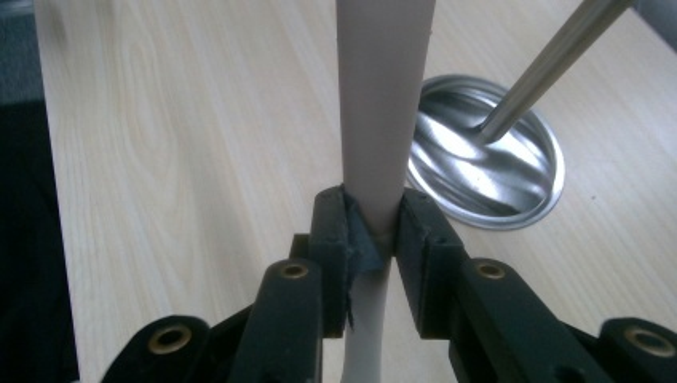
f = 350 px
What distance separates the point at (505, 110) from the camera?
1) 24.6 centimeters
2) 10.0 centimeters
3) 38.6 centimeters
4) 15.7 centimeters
1)
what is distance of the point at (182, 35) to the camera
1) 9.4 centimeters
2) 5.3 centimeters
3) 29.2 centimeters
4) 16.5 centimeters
3)
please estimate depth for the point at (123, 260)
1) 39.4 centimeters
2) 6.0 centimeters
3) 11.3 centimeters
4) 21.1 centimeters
4)
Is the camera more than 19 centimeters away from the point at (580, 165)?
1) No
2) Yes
2)
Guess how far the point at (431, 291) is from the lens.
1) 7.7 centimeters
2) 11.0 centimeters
1)
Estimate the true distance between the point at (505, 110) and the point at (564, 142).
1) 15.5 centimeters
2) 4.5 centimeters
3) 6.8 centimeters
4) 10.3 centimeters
4)
